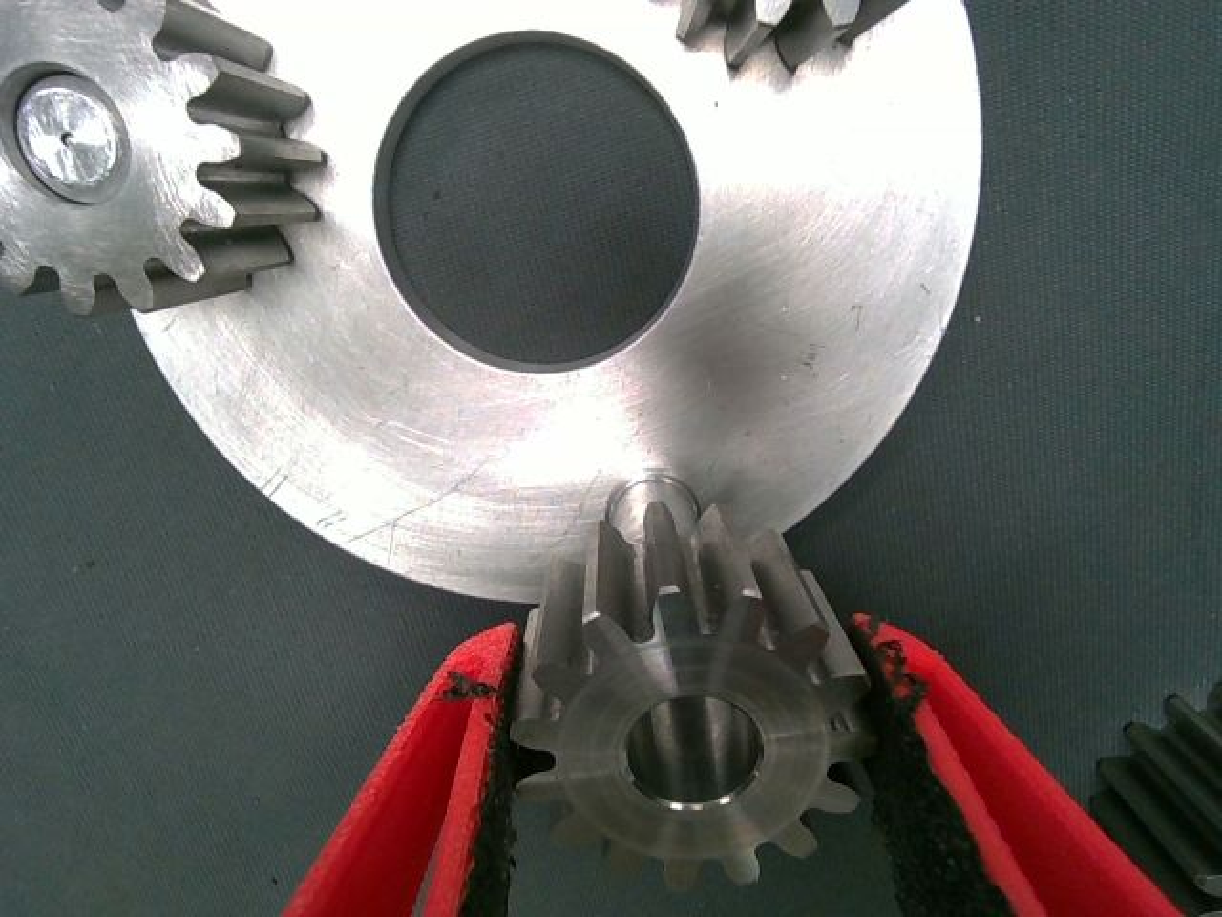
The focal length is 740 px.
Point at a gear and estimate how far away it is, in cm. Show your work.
Location: (694, 682)
Endpoints: (525, 662), (867, 734)
Apparent size = √((867 - 525)² + (734 - 662)²) = 349 px
True size ≈ 3.9 cm
Distance from the camera = focal length × true size / apparent size = 740 × 3.9 / 349 = 8.3 cm
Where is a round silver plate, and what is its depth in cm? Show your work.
Location: (447, 467)
Endpoints: (214, 300), (953, 300)
Apparent size = 953 - 214 = 739 px
True size ≈ 12.1 cm
Distance from the camera = focal length × true size / apparent size = 740 × 12.1 / 739 = 12.1 cm
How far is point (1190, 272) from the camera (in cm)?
12.9
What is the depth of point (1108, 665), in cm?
15.3
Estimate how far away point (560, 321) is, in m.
0.126
